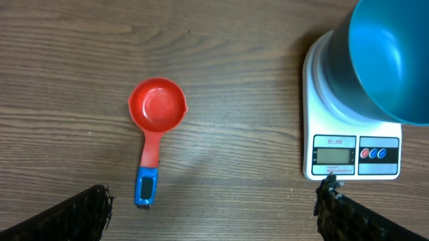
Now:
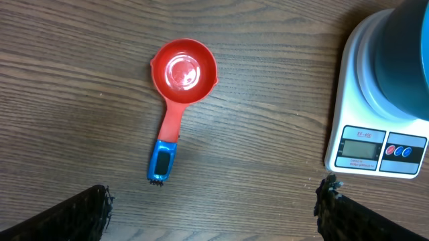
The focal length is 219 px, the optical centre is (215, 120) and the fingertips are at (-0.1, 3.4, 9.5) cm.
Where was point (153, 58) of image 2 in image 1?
[130, 97]
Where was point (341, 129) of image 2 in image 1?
[311, 139]
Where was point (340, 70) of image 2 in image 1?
[303, 86]
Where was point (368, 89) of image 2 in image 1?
[329, 100]
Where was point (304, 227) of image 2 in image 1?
[293, 238]
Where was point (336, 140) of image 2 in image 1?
[309, 149]
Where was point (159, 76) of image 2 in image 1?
[137, 111]
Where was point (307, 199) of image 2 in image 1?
[292, 210]
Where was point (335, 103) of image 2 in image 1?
[303, 116]
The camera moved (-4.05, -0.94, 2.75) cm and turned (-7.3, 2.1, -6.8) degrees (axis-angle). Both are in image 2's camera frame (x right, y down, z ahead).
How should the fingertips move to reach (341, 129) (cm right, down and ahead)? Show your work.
Same point in image 1: (311, 139)
Lens distortion: small
With the camera's turn undone = (311, 139) rotated by (7.3, -2.1, 6.8) degrees = (300, 122)
Parallax in x = 300 - 341 = -41 px
Pixels from centre = 300 - 215 = 85 px
Depth = (focal length * move right - pixels from centre * move ahead) / parallax = (219 * (-4.05) - 85 * 2.75) / (-41) = (-886.95 - 233.75) / (-41) = -1120.7 / (-41) = 27.3 cm
Right of the camera ~ 15.9 cm
Down from the camera ~ 1.1 cm
Offset = (right, down, depth) - fingertips = (15.9, 1.1, 27.3) - (-0.1, 3.4, 9.5) = (16.0, -2.3, 17.8) cm
Between the fingers? no
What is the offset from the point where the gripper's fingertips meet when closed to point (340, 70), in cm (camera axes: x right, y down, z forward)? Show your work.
Same point in image 1: (303, 86)
Lens distortion: small
With the camera's turn undone = (303, 86) rotated by (7.3, -2.1, 6.8) degrees = (301, 68)
Parallax in x = 301 - 340 = -39 px
Pixels from centre = 301 - 215 = 86 px
Depth = (focal length * move right - pixels from centre * move ahead) / parallax = (219 * (-4.05) - 86 * 2.75) / (-39) = (-886.95 - 236.5) / (-39) = -1123.45 / (-39) = 28.8 cm
Right of the camera ~ 16.7 cm
Down from the camera ~ -6.7 cm
Offset = (right, down, depth) - fingertips = (16.7, -6.7, 28.8) - (-0.1, 3.4, 9.5) = (16.8, -10.1, 19.3) cm
Between the fingers? no
